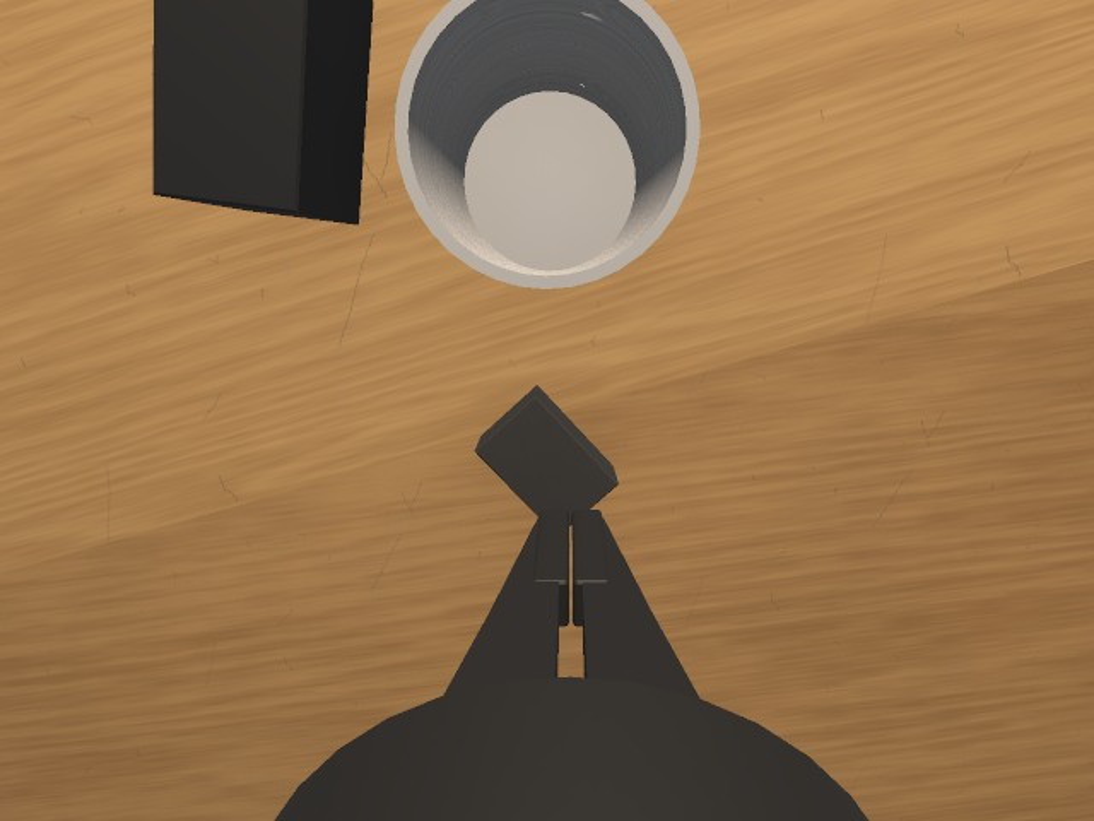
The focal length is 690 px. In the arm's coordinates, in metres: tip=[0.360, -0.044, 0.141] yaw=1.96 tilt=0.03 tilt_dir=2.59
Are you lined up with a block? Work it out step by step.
Block: at (546, 457)
Spot straight below the gripper: (563, 410)
Error right in the image ≈ -0.007 m
Error up in the image ≈ -0.012 m
Image right, in the arm's axes = (cos(yaw), sin(yaw)) = (cos(1.96), sin(1.96)) = (-0.379, 0.925)
Image up, in the arm's axes = (-sin(yaw), cos(yaw)) = (-0.925, -0.379)
Move = error right × image right + error up × image up = -0.007 × (-0.379, 0.925) + (-0.012) × (-0.925, -0.379) = (0.014, -0.002) m
Goal = tip + move = (0.360, -0.044) + (0.014, -0.002) = (0.374, -0.046) m
Distance to move = √(0.014² + (-0.002)²) = 0.014 m
Lined up (within 0.02 m)? 0.014 < 0.02, so yes
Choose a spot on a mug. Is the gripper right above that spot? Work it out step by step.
Mug: at (547, 135)
Spot straight below the gripper: (563, 410)
Error right in the image ≈ -0.005 m
Error up in the image ≈ 0.101 m
Image right, in the arm's axes = (cos(yaw), sin(yaw)) = (cos(1.96), sin(1.96)) = (-0.379, 0.925)
Image up, in the arm's axes = (-sin(yaw), cos(yaw)) = (-0.925, -0.379)
Move = error right × image right + error up × image up = -0.005 × (-0.379, 0.925) + 0.101 × (-0.925, -0.379) = (-0.092, -0.043) m
Goal = tip + move = (0.360, -0.044) + (-0.092, -0.043) = (0.268, -0.087) m
Distance to move = √((-0.092)² + (-0.043)²) = 0.102 m
Lined up (within 0.02 m)? 0.102 ≥ 0.02, so no
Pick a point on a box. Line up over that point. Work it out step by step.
Box: at (262, 105)
Spot straight below the gripper: (563, 410)
Error right in the image ≈ -0.083 m
Error up in the image ≈ 0.100 m
Image right, in the arm's axes = (cos(yaw), sin(yaw)) = (cos(1.96), sin(1.96)) = (-0.379, 0.925)
Image up, in the arm's axes = (-sin(yaw), cos(yaw)) = (-0.925, -0.379)
Move = error right × image right + error up × image up = -0.083 × (-0.379, 0.925) + 0.100 × (-0.925, -0.379) = (-0.061, -0.115) m
Goal = tip + move = (0.360, -0.044) + (-0.061, -0.115) = (0.299, -0.159) m
Distance to move = √((-0.061)² + (-0.115)²) = 0.130 m
Already lined up (within 0.02 m)? 0.130 ≥ 0.02, so no
